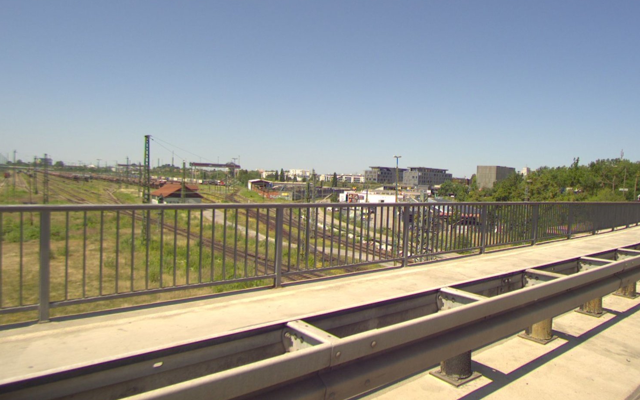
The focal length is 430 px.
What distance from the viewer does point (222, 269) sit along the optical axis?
41.4m

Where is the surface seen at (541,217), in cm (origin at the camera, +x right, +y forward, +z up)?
(519, 974, -39)

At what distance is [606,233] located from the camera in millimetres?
13002

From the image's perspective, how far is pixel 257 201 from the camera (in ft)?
16.6

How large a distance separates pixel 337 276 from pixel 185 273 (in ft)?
49.2

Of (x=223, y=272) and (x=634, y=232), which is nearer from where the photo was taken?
(x=634, y=232)

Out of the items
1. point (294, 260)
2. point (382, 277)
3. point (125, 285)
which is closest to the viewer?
point (125, 285)

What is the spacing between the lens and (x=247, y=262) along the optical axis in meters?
46.4

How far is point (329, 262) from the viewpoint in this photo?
50203 millimetres

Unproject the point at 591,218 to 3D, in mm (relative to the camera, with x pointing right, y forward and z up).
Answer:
(8111, 12359, -524)

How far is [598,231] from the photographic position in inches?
506

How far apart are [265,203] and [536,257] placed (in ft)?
18.4

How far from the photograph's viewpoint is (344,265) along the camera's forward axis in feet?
166

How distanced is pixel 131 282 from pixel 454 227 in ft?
121

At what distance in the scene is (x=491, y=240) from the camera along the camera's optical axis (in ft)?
27.3

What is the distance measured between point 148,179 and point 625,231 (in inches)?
2103

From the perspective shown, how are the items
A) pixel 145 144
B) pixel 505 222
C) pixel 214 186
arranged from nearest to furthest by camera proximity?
pixel 505 222
pixel 145 144
pixel 214 186

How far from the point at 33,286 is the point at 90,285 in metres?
4.31

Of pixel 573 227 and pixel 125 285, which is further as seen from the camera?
pixel 125 285

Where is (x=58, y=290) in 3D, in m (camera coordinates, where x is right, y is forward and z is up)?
(-20.91, 35.95, -6.95)

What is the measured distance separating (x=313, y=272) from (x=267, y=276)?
27.9 ft

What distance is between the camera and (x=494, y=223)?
8.41 metres

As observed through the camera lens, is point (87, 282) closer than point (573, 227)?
No
